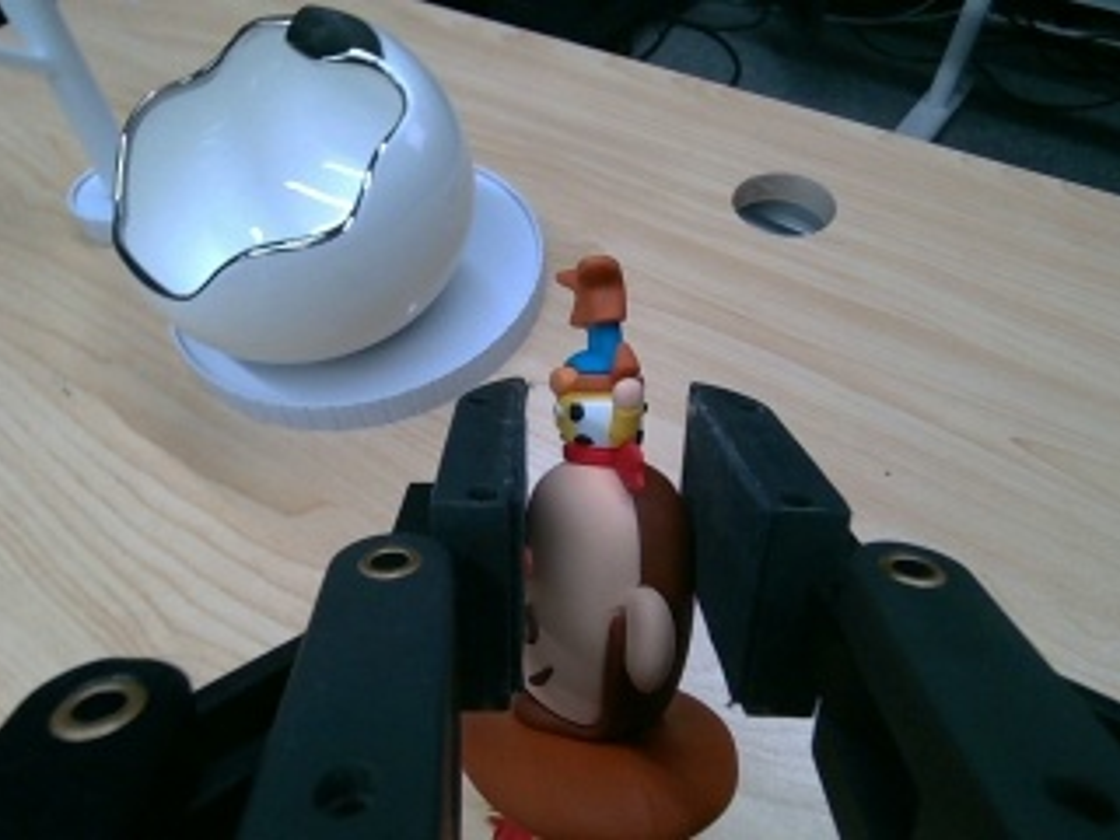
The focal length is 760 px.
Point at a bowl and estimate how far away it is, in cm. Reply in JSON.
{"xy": [295, 166], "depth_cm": 32.0}
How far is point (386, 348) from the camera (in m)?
0.306
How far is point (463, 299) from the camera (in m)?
0.320
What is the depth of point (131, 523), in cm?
28.0
